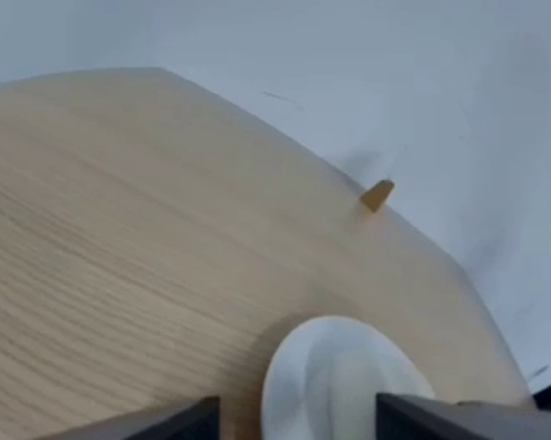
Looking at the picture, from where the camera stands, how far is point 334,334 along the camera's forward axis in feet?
0.39

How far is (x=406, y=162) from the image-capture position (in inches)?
21.88

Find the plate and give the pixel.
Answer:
(323, 362)

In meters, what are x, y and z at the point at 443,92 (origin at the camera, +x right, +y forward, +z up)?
(0.349, 0.472, 0.290)

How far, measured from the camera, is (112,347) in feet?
0.33

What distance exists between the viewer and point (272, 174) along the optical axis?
13.91 inches

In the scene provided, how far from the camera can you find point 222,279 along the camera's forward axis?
0.17 m

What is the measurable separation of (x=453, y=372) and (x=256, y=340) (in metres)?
0.25

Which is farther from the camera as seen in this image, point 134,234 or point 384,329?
point 384,329

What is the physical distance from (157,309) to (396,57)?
0.59 m

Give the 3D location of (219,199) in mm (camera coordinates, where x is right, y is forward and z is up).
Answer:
(-53, 243, 21)

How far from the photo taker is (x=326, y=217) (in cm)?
33.7

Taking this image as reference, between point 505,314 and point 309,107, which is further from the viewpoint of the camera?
point 505,314

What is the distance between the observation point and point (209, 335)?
0.13 meters

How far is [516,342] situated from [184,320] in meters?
1.38

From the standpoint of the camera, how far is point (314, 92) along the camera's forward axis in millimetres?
519

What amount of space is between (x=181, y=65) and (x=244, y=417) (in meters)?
0.64

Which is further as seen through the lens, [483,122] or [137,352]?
[483,122]
